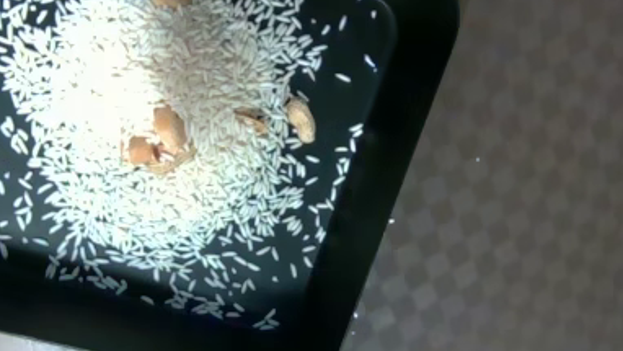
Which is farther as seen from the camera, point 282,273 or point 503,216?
point 503,216

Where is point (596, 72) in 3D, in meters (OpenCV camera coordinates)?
(0.149, -0.053, 0.281)

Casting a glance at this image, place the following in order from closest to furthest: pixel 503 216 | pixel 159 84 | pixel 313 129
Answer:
pixel 159 84 → pixel 313 129 → pixel 503 216

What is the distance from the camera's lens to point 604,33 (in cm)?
27.8

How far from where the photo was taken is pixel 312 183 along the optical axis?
25.2 cm

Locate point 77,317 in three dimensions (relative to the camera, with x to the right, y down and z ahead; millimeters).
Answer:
(-98, 59, 216)

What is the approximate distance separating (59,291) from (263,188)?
100mm

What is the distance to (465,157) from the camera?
0.881 feet

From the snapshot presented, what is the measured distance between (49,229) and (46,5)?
9.2 centimetres

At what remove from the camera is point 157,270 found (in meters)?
0.239

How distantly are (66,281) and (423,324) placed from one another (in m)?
0.176

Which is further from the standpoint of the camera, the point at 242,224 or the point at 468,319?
the point at 468,319

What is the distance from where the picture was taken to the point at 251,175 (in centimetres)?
24.3

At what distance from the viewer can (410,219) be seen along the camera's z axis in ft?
0.870

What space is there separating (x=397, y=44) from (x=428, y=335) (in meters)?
0.149

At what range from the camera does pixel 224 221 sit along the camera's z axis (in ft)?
0.798

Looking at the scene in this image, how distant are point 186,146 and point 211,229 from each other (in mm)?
40

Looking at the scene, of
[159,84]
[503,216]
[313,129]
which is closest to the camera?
[159,84]

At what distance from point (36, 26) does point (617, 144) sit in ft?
0.953

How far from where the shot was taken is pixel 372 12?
0.813 feet

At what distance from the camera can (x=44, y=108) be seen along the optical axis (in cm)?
21.9

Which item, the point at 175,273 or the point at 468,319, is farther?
the point at 468,319

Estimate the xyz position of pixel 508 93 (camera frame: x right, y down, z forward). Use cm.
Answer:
(9.8, -4.1, 26.9)
